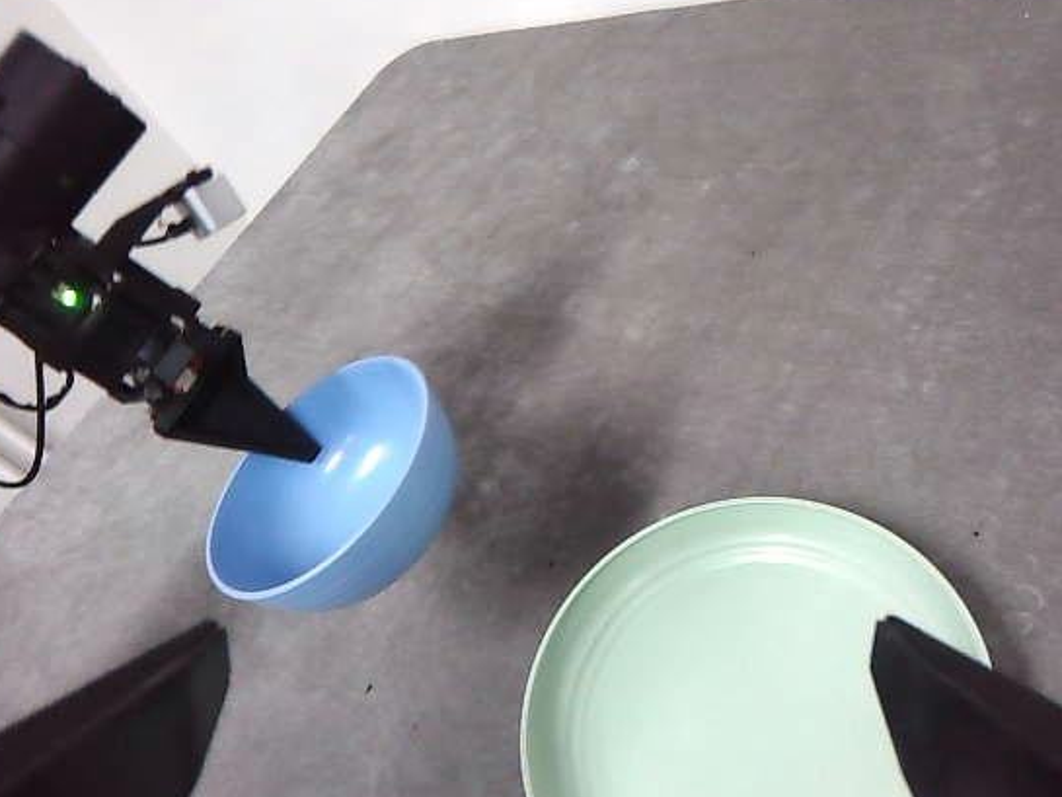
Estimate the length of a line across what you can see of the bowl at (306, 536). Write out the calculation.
Physical span ≈ 12.1 cm
Edge pixels: (250, 601), (431, 392)
Span in the image = √((431 - 250)² + (601 - 392)²) = 276 px
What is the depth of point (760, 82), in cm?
65.2
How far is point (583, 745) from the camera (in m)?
0.403
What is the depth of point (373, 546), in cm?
37.1
